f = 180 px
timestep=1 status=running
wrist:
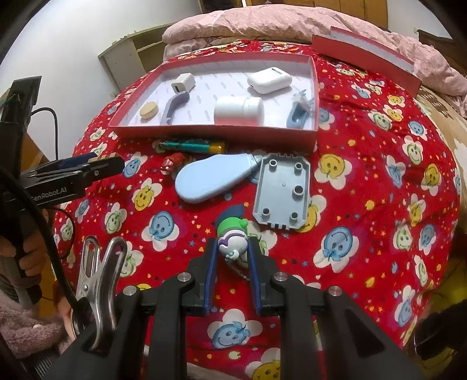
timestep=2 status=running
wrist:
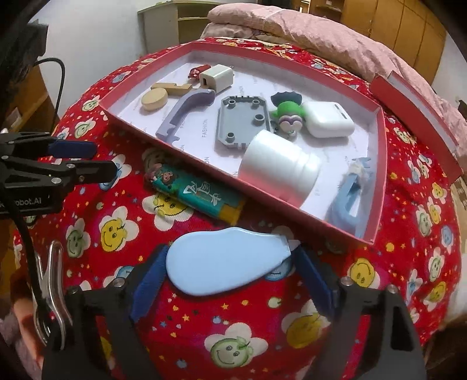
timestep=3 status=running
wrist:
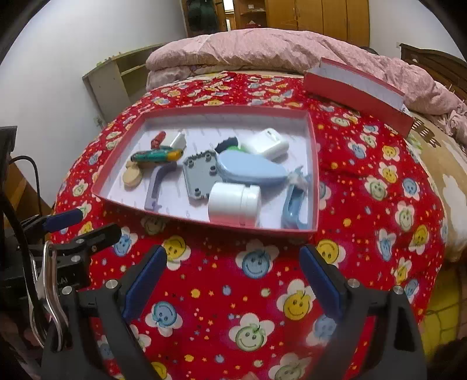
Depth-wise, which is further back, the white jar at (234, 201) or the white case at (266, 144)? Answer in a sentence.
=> Of the pair the white jar at (234, 201) and the white case at (266, 144), the one farther out is the white case.
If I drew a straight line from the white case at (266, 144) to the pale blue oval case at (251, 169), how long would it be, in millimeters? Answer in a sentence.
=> Between the white case at (266, 144) and the pale blue oval case at (251, 169), the distance is 52mm.
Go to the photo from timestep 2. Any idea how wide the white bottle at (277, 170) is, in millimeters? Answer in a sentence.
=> To grasp the white bottle at (277, 170), the gripper must open about 42mm.
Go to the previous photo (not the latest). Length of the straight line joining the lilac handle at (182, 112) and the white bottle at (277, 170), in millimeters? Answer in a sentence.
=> Between the lilac handle at (182, 112) and the white bottle at (277, 170), the distance is 114mm.
